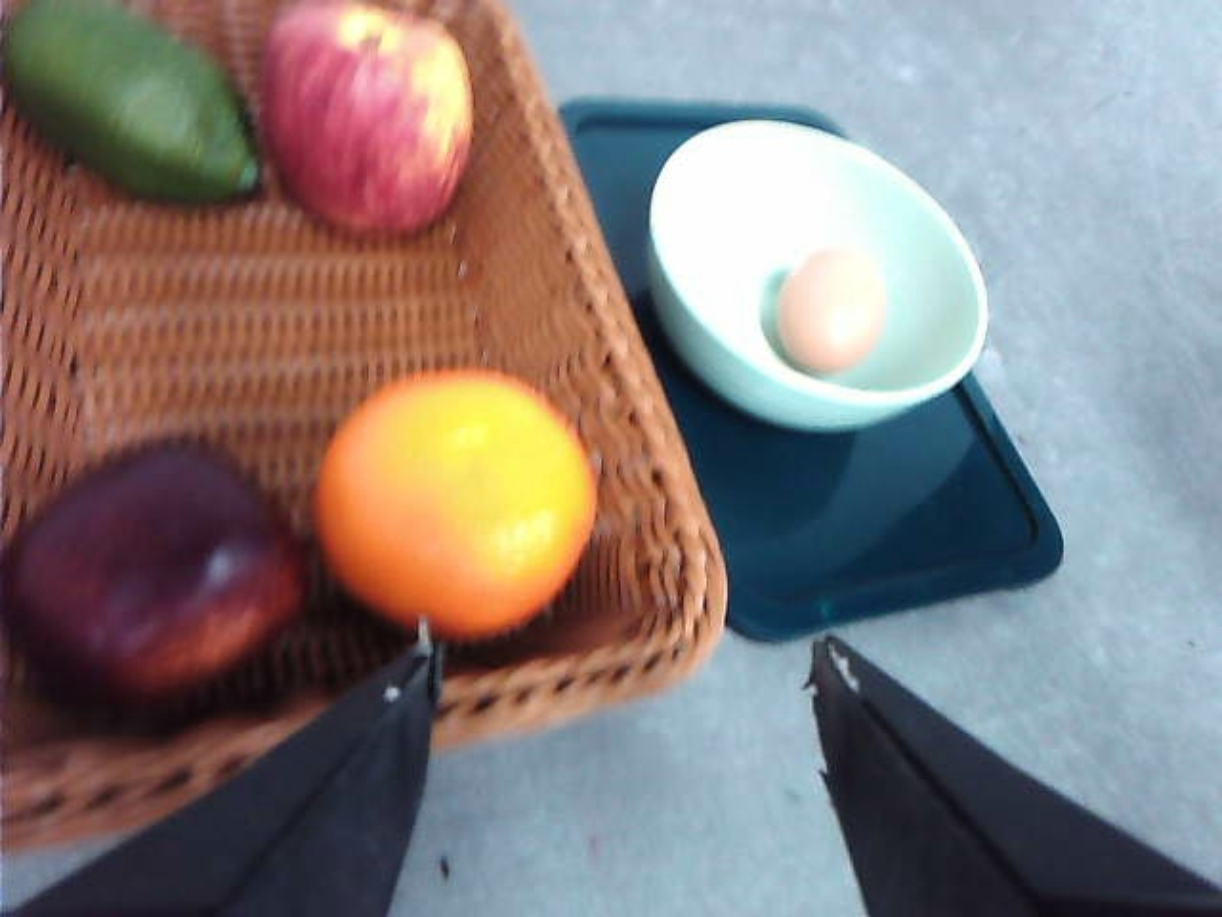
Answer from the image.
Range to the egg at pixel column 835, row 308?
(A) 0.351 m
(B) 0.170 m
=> A
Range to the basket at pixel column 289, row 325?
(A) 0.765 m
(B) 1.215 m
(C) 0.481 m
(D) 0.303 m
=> D
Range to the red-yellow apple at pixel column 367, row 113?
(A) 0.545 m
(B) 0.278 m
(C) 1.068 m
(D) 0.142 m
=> B
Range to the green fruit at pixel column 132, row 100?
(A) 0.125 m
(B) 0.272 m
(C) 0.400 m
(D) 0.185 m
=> B
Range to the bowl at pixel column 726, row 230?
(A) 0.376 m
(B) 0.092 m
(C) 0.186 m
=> A
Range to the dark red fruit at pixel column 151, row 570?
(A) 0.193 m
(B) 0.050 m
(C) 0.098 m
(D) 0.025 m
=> A
